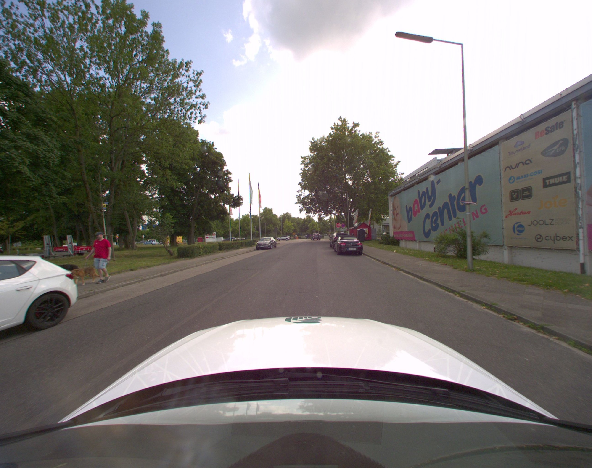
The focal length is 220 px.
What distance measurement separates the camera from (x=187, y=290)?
6.60 metres

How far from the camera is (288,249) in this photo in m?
22.3

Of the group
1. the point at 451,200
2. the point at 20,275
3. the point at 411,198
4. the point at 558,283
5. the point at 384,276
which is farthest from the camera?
the point at 411,198

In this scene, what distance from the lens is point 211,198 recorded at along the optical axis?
33.8 metres

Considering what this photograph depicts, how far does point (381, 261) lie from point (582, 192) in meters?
8.41

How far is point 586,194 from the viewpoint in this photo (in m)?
8.98

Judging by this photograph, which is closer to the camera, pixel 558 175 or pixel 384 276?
pixel 384 276

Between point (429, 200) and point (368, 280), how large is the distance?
17.9m

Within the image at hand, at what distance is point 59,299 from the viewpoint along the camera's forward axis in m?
4.38

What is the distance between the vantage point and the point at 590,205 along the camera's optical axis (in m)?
8.90

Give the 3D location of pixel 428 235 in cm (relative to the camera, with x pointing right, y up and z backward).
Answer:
(1255, -25, -2164)

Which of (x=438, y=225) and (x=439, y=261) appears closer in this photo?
(x=439, y=261)

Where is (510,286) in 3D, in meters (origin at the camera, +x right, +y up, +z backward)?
(5.43, -1.38, -5.73)

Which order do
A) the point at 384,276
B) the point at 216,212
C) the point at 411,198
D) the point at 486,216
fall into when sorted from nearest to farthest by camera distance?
the point at 384,276
the point at 486,216
the point at 411,198
the point at 216,212

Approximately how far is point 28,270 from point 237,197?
30.9 meters

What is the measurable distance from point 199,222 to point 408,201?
2977 cm

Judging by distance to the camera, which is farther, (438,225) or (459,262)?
(438,225)

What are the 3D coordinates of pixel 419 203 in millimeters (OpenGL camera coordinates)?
(12560, 3079, -23250)

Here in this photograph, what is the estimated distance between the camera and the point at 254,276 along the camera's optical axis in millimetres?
8249

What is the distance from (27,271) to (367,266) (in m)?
10.3

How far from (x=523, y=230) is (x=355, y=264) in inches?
367

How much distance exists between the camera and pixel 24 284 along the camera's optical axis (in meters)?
3.87

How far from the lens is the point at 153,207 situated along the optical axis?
20322 mm
